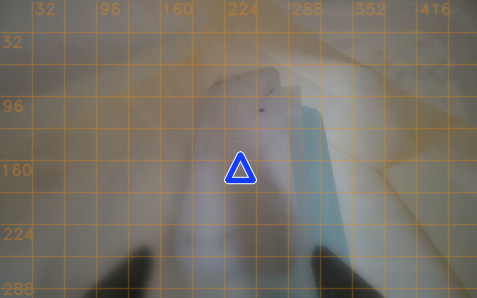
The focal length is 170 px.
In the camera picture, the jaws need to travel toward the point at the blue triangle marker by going up.
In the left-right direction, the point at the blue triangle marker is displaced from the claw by 5 millimeters right.
